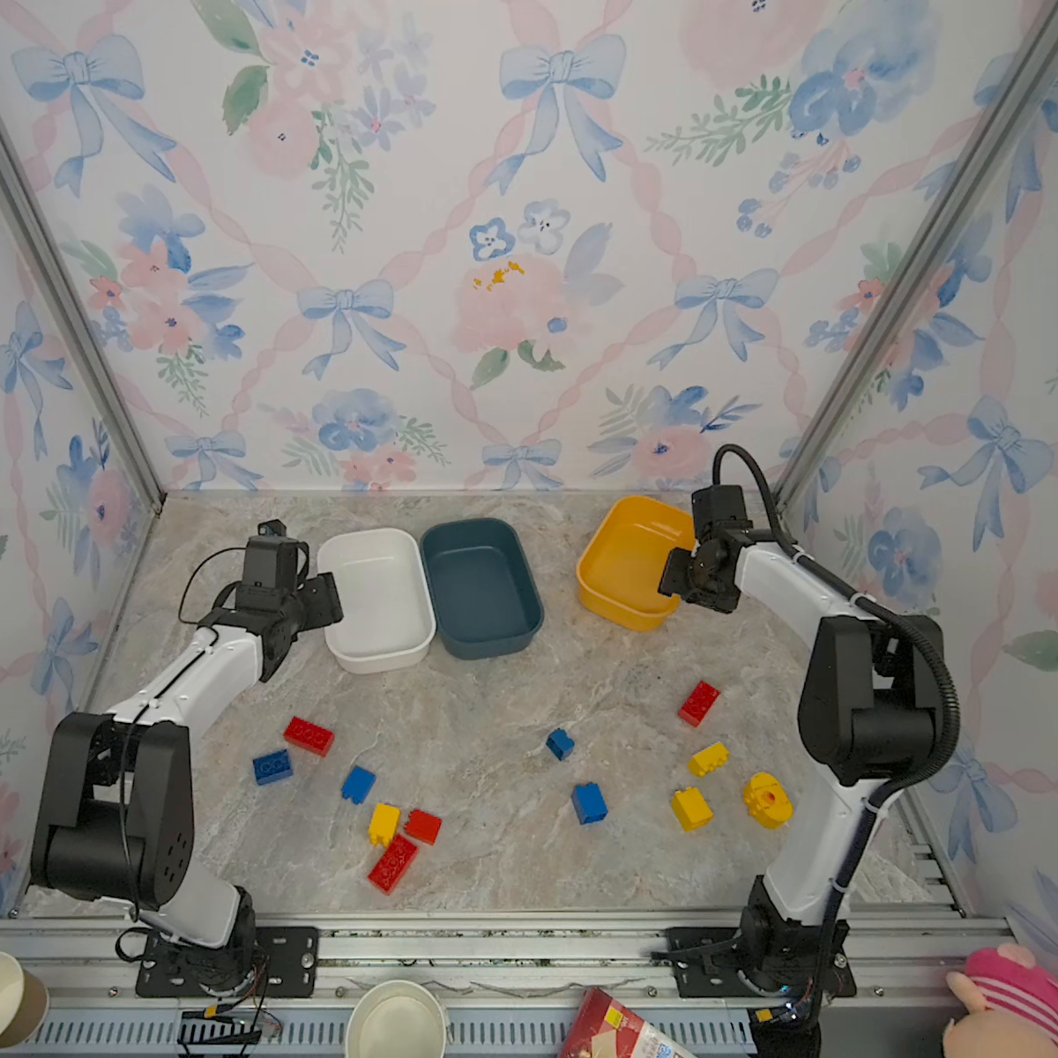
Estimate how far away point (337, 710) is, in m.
0.959
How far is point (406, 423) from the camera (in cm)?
114.9
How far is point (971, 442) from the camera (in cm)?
84.3
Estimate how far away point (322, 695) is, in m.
0.976
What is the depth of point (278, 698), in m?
0.971
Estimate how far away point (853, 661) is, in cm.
54.0
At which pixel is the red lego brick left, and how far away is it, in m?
(308, 734), 0.911 m
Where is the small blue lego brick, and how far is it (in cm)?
(561, 745), 89.6 cm
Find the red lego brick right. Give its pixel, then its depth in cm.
(697, 706), 94.3 cm
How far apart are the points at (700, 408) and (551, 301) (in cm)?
34.1
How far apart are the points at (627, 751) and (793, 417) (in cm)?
66.2
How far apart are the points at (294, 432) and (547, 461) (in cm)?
46.0
